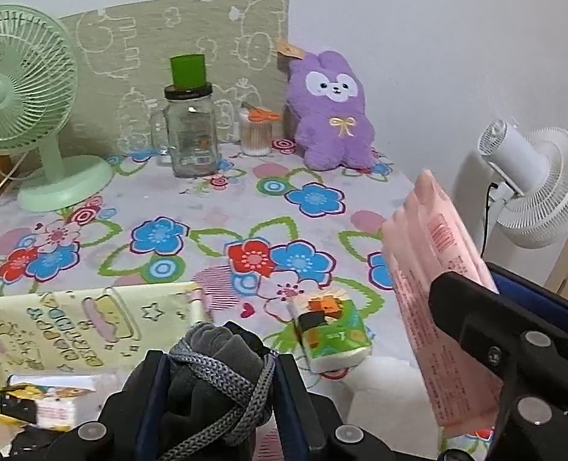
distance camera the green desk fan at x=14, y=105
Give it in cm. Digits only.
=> 35.5
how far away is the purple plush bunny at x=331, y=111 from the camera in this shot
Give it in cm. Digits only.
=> 58.1
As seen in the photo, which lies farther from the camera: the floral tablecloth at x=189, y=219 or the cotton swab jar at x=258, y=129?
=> cotton swab jar
